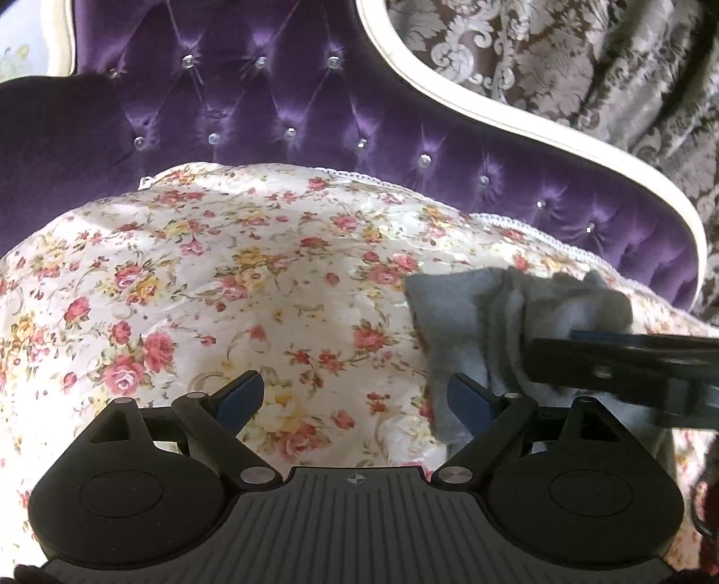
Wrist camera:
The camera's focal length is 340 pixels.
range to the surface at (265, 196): 34 cm
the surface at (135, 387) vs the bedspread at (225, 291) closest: the surface at (135, 387)
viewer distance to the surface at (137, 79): 28 cm
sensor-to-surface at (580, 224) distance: 41 cm
